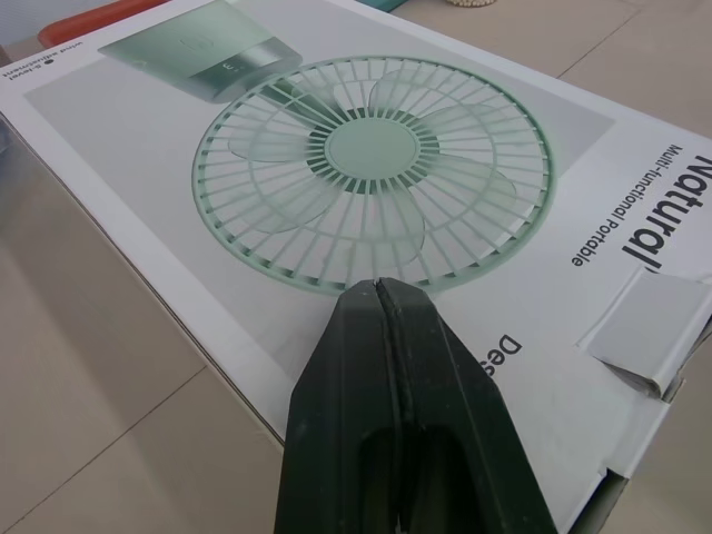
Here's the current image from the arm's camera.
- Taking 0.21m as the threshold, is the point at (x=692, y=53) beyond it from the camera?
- yes
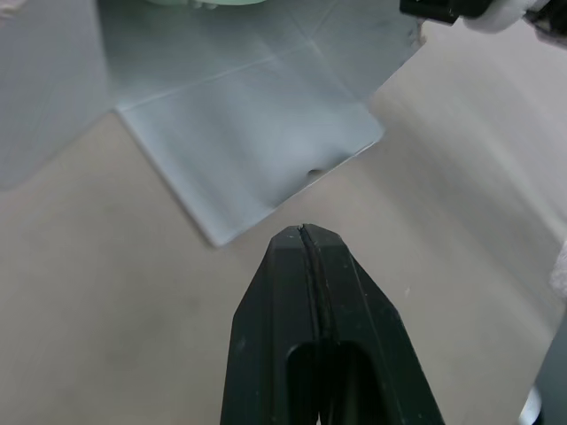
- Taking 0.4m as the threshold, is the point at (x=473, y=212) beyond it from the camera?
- no
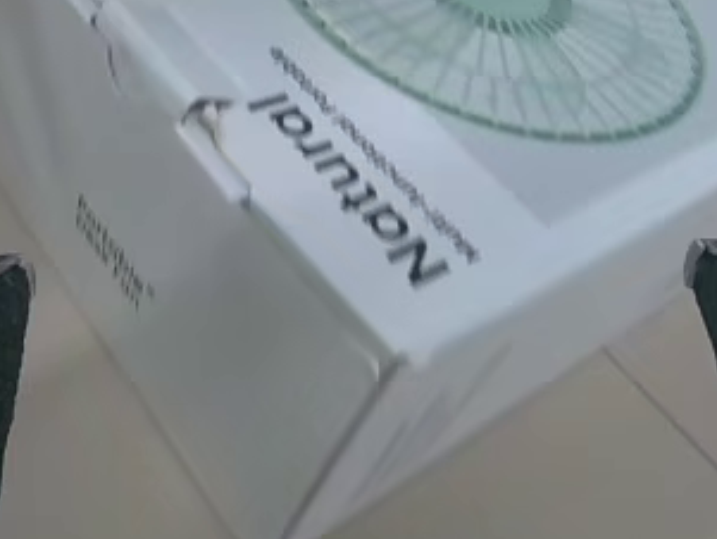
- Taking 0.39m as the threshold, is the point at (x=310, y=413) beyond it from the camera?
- no
